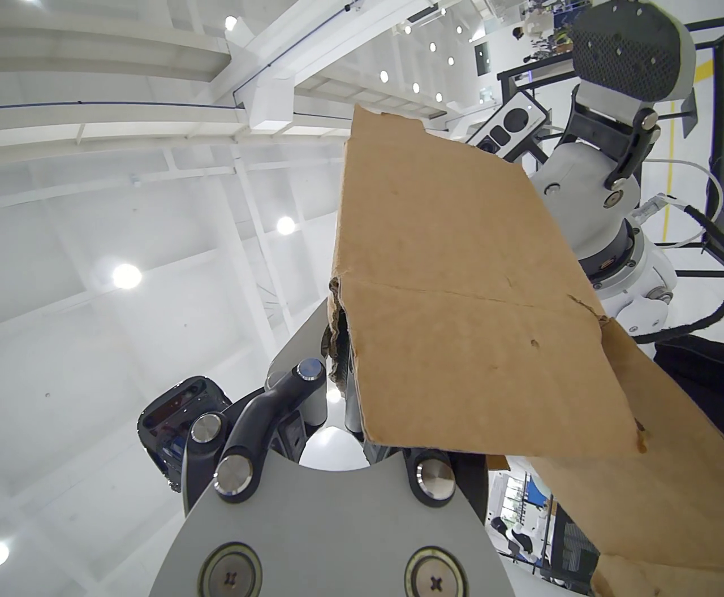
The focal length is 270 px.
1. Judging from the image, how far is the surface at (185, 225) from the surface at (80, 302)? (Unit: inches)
45.7 in
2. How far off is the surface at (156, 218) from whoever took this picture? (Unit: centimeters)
269.8 cm
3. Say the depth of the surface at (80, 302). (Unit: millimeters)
2362 mm
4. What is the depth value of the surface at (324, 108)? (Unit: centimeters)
383.4 cm
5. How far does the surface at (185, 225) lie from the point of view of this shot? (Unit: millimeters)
2877 mm
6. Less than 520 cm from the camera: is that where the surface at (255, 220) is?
Yes
